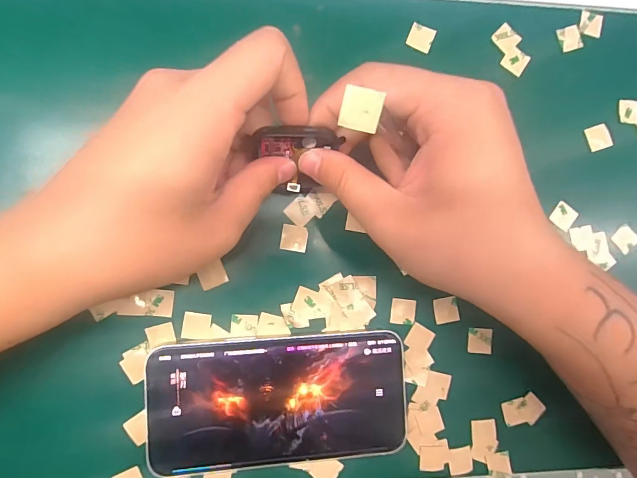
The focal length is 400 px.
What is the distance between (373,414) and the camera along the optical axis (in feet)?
0.75

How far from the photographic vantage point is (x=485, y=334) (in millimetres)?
250

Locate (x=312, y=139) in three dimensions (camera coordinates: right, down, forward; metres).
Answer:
(-0.003, -0.048, 0.192)

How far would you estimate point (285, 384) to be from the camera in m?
0.22

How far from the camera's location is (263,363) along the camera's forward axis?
219 mm

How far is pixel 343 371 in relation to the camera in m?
0.23

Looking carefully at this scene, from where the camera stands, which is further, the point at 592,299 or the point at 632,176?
the point at 632,176

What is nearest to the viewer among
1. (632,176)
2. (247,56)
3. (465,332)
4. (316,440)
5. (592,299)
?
(247,56)

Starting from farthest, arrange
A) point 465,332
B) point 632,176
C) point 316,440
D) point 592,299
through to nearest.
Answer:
1. point 632,176
2. point 465,332
3. point 316,440
4. point 592,299

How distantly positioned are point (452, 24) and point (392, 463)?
272 millimetres

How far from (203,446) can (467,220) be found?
0.18m

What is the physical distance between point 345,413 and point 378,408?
19 millimetres

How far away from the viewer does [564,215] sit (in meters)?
0.26

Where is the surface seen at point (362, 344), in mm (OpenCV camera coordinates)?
(25, 61, 231)

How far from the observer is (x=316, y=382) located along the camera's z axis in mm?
224

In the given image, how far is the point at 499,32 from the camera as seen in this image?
261 millimetres

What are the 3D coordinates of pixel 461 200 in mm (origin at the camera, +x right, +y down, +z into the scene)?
(55, -15, 159)

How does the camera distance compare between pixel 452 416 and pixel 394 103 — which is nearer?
pixel 394 103

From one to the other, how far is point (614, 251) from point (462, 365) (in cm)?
12.6

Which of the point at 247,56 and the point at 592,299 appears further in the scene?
the point at 592,299

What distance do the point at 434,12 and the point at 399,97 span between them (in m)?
0.13

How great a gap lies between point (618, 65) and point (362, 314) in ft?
0.78

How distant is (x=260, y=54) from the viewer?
5.95 inches
